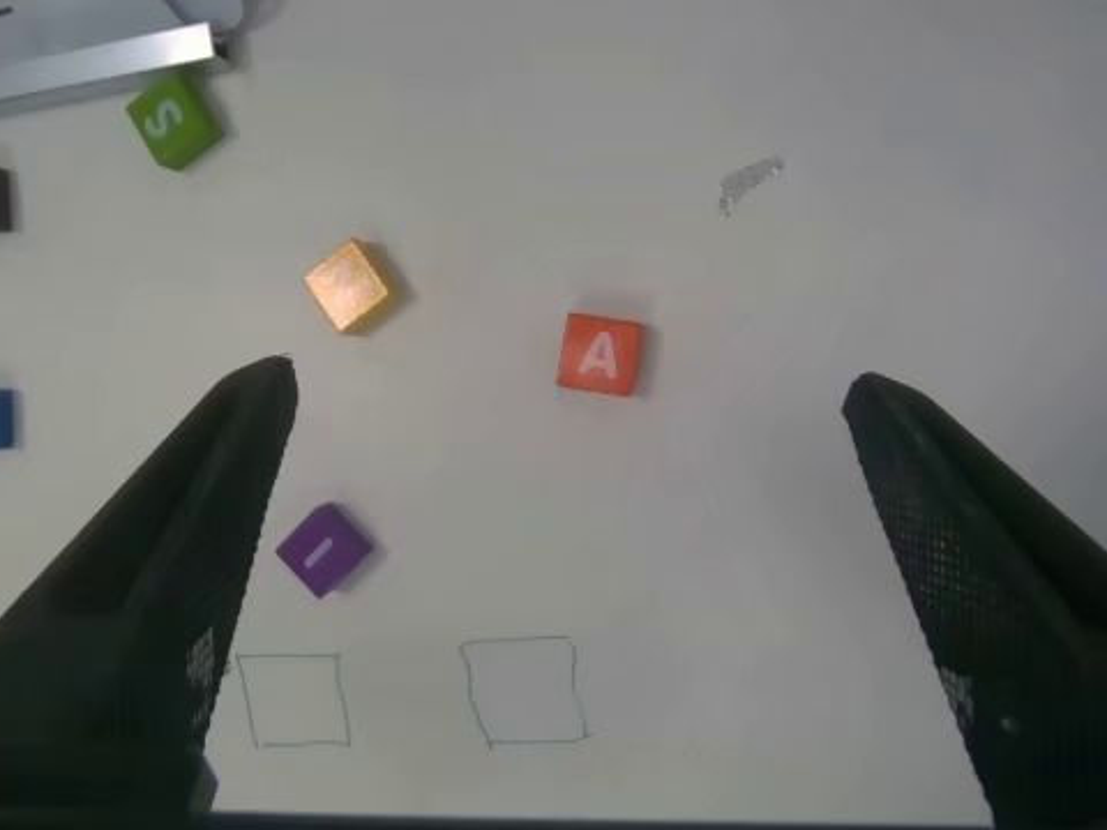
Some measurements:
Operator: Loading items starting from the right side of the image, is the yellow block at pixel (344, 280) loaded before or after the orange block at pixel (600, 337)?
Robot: after
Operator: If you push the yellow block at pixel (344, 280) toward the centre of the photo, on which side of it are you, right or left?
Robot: left
